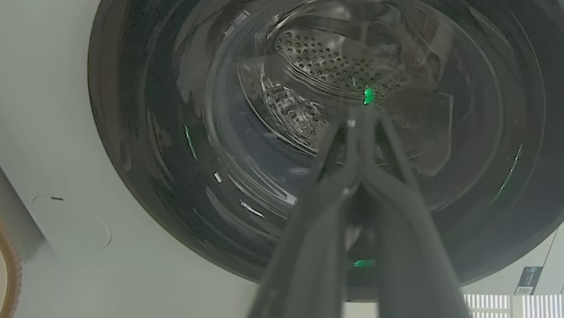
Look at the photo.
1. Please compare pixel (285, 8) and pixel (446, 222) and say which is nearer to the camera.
pixel (285, 8)
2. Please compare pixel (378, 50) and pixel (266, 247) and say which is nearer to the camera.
pixel (378, 50)
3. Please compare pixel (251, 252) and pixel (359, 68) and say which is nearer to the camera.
pixel (359, 68)
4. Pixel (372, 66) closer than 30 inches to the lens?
yes
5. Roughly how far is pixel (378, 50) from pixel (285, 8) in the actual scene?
4.4 inches
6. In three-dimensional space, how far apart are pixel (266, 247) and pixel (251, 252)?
0.8 inches
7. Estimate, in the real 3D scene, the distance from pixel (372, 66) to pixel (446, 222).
8.0 inches
